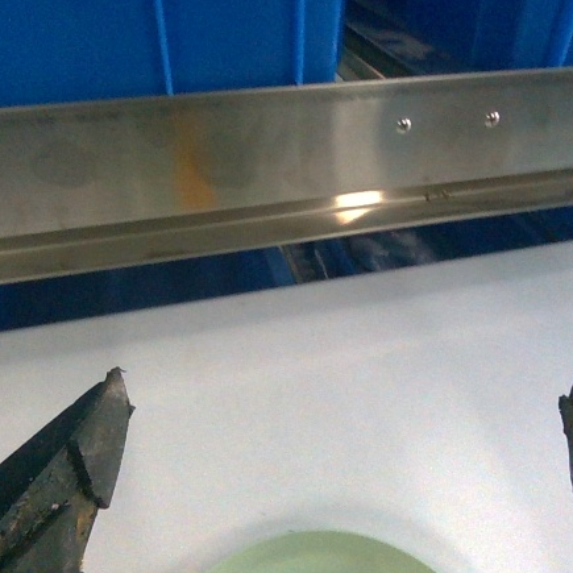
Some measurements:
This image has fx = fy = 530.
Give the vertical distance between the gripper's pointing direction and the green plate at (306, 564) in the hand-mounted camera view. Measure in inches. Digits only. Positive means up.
-7.7

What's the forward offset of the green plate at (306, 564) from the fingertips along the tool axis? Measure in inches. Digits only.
3.4

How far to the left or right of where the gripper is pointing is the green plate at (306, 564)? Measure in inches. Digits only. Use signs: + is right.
-0.1

